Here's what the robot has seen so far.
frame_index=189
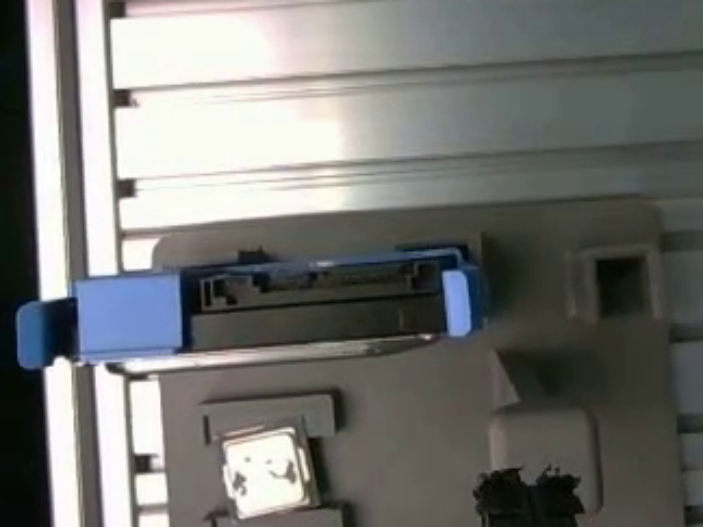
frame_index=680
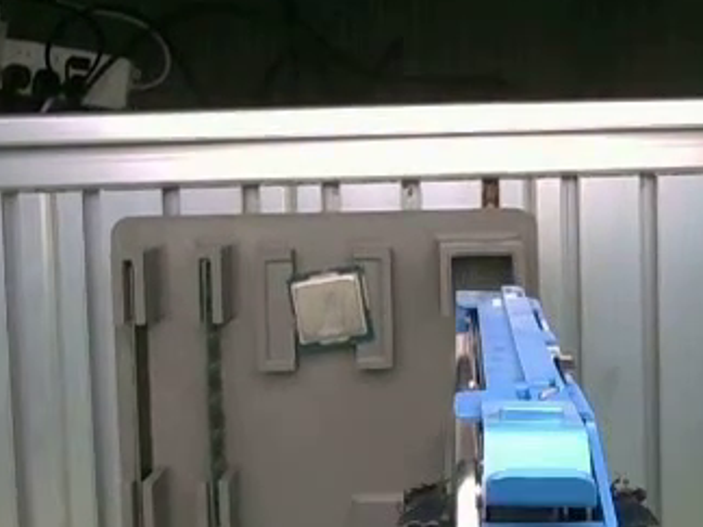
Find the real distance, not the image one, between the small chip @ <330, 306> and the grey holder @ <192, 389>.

The real-world distance between the small chip @ <330, 306> and the grey holder @ <192, 389> is approximately 8.2 centimetres.

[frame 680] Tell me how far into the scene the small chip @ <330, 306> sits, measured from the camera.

The depth of the small chip @ <330, 306> is 41.7 centimetres.

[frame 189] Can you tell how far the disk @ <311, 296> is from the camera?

The disk @ <311, 296> appears at a camera distance of 22.2 centimetres.

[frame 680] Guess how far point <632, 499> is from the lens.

In camera coordinates, point <632, 499> has a depth of 14.1 centimetres.

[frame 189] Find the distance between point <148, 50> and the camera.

Point <148, 50> appears at a camera distance of 38.4 centimetres.

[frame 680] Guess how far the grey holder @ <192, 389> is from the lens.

The distance between the lens and the grey holder @ <192, 389> is 43.9 centimetres.

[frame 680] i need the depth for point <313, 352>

The distance from the camera to point <313, 352> is 43.0 centimetres.

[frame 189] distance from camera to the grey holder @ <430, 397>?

Measured from the camera, the grey holder @ <430, 397> is 36.6 centimetres away.

